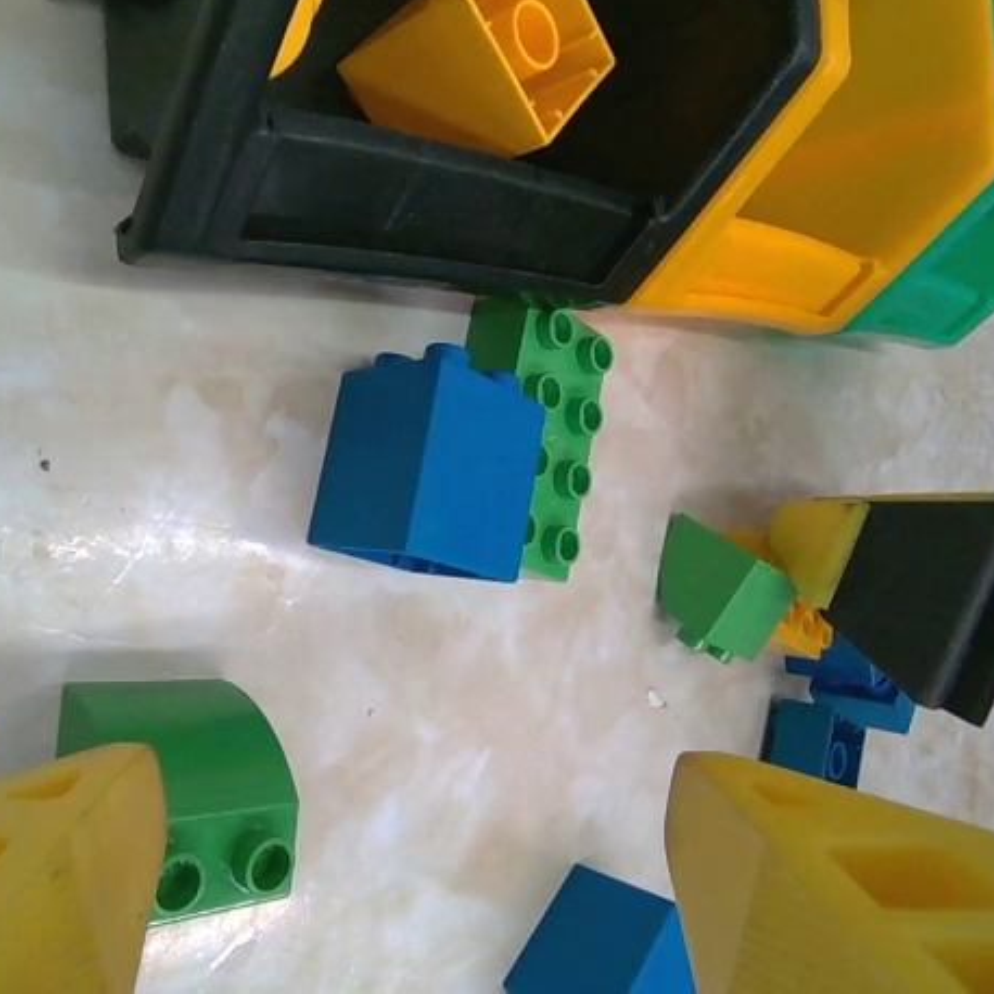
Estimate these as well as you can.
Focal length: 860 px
If the camera photo were rotated 180 degrees, which side of the green brick at (228,782) would the blue plastic brick at (426,485) appear on: right or left?
=> left
If the robot turned its wrist camera as little as possible so that the green brick at (228,782) ended up dead centre, would it turn right or left?
=> left
Rejecting the object shown higher in the frame, which of the blue plastic brick at (426,485) or the green brick at (228,782) would be chosen?
=> the green brick
